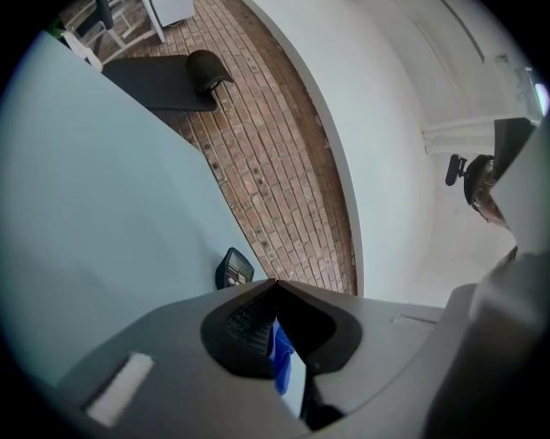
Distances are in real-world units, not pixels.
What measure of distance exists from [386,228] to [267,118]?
1086 mm

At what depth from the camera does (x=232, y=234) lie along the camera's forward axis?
1.715 feet

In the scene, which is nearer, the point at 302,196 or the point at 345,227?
the point at 302,196

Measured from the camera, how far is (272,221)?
2.457 feet

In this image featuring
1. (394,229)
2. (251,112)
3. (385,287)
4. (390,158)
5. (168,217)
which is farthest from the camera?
(385,287)

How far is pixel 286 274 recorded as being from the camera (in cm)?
86.9

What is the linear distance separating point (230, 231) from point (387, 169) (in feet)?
3.350

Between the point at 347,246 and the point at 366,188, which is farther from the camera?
the point at 347,246

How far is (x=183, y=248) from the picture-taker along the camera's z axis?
188 mm

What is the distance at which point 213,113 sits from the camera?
52.9cm

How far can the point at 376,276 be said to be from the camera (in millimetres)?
930

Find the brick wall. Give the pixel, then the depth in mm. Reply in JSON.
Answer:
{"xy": [285, 197], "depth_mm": 733}

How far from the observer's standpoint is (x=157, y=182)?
0.577 ft

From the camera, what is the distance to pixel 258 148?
633 mm

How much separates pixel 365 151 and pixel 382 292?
1.368 meters

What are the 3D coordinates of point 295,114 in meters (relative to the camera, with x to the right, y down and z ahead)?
(0.116, -0.604, 0.626)

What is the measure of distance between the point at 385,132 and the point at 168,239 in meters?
1.179

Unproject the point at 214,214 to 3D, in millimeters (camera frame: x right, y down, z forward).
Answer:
(-200, -17, 412)
